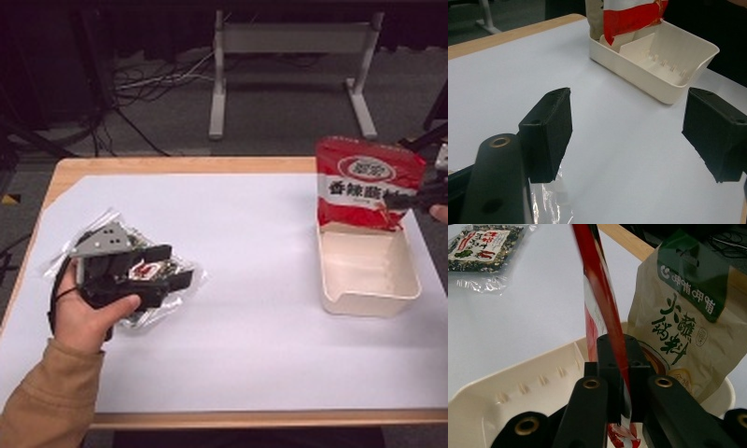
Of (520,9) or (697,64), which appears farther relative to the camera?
(520,9)

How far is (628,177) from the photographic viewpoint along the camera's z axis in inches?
10.24

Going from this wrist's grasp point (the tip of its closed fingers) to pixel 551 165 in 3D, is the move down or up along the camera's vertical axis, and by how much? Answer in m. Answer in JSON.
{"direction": "down", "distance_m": 0.025}

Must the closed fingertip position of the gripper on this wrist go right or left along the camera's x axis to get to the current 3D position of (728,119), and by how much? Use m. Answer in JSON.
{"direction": "right", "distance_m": 0.035}

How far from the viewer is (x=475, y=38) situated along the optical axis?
5.341 feet

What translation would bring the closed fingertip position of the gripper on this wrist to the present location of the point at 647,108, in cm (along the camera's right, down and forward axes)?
(7.6, -0.1, 25.2)

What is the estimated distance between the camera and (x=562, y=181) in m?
0.246

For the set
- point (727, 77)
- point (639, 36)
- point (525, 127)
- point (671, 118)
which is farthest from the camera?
point (727, 77)

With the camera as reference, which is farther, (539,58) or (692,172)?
(539,58)

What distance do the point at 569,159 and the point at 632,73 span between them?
199 mm

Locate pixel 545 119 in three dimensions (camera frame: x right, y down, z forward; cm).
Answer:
(-1.9, 0.3, 7.7)

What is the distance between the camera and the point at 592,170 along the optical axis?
0.262 meters

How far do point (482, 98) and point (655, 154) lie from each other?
0.274 metres

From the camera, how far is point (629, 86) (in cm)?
39.7

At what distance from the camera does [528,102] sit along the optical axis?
328 millimetres

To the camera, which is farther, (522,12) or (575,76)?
(522,12)

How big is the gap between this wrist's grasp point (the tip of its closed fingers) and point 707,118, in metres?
0.041

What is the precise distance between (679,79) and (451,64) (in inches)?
17.12

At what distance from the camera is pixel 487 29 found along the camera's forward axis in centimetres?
169.0

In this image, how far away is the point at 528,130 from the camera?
0.075 meters

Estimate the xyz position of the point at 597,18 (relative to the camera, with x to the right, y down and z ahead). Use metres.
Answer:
(0.000, -0.178, 0.390)

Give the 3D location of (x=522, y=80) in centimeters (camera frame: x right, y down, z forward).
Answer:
(-12.9, -5.4, 36.4)

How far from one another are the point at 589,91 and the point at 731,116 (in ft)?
1.004

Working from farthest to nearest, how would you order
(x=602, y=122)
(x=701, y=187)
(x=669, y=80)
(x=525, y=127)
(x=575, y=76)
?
(x=669, y=80), (x=575, y=76), (x=602, y=122), (x=701, y=187), (x=525, y=127)

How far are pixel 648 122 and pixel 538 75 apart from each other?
0.710 ft

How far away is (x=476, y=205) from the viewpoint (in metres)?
0.050

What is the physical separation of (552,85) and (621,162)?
18.5 cm
